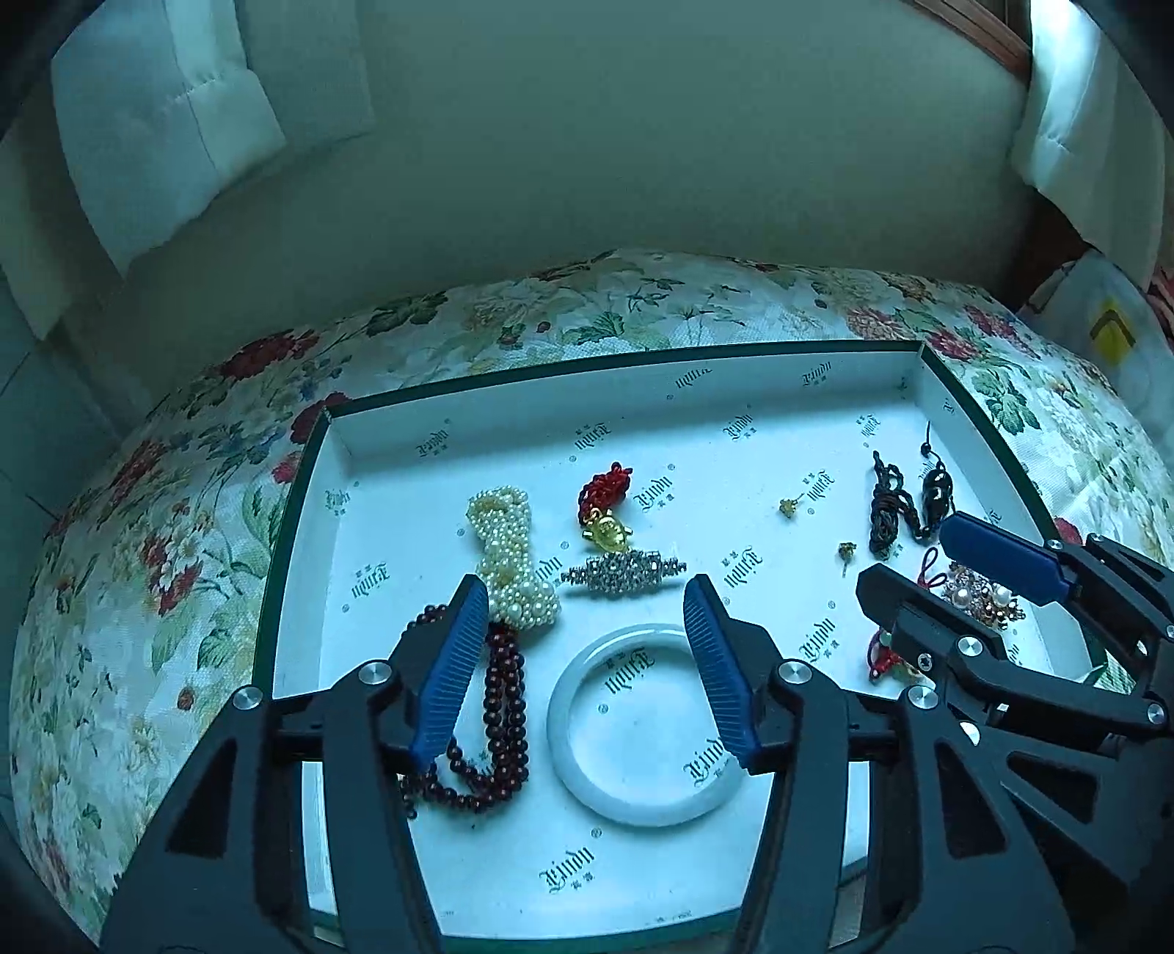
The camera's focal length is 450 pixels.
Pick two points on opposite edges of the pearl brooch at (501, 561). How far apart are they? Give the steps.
Real size ≈ 2.1 cm
Opposite edges: (476, 569), (529, 553)
Size in the image = √((529 − 476)² + (569 − 553)²) = 55 px
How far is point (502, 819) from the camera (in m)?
0.113
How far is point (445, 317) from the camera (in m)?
0.328
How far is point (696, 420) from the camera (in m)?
0.216
